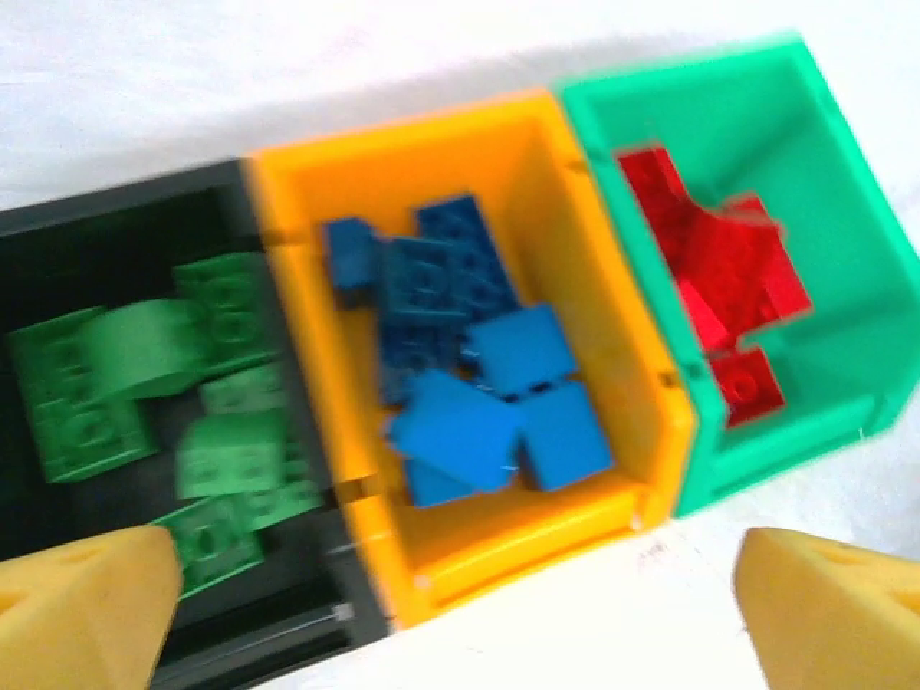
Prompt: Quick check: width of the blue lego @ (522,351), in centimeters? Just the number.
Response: 3.9

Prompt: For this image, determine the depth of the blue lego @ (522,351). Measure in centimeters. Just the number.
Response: 24.1

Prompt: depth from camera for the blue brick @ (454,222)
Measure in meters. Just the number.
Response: 0.253

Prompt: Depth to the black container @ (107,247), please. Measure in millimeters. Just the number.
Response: 206

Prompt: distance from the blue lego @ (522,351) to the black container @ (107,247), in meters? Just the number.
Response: 0.165

